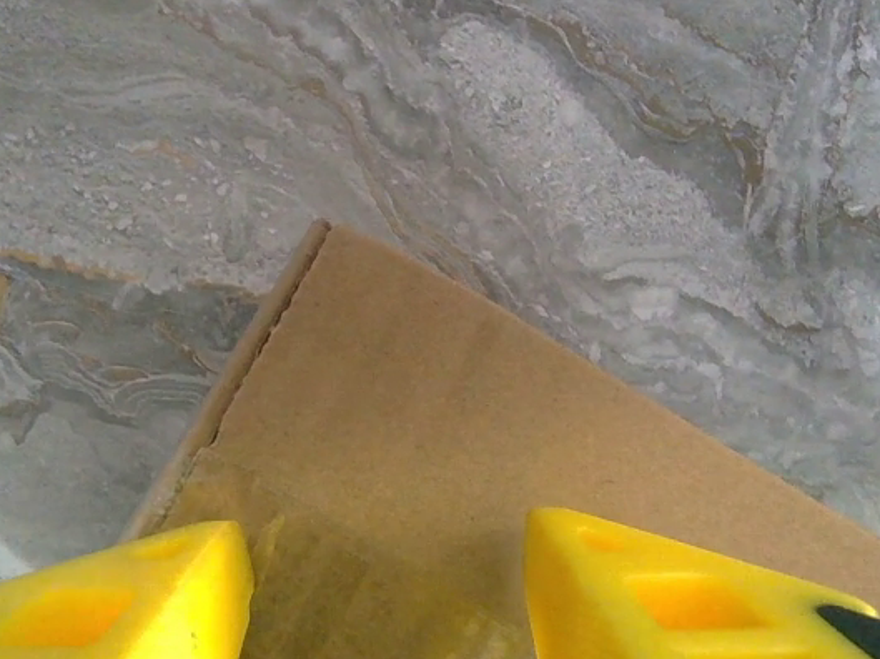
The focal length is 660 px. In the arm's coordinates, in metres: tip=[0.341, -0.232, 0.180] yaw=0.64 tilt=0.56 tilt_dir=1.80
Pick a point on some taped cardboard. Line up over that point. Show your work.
Taped cardboard: at (491, 450)
Spot straight below the gripper: (360, 527)
Gap right in the image ~ 0.023 m
Gap up in the image ~ 0.010 m
Image right, in the arm's axes = (cos(yaw), sin(yaw)) = (cos(0.64), sin(0.64)) = (0.802, 0.597)
Image up, in the arm's axes = (-sin(yaw), cos(yaw)) = (-0.597, 0.802)
Move = gap right * image right + gap up * image up = 0.023 * (0.802, 0.597) + 0.010 * (-0.597, 0.802) = (0.012, 0.022) m
New position = tip + move = (0.341, -0.232) + (0.012, 0.022) = (0.353, -0.210) m
Distance to move = sqrt(0.012**2 + 0.022**2) = 0.025 m
Lined up already (within 0.02 m)? 0.025 >= 0.02, so no
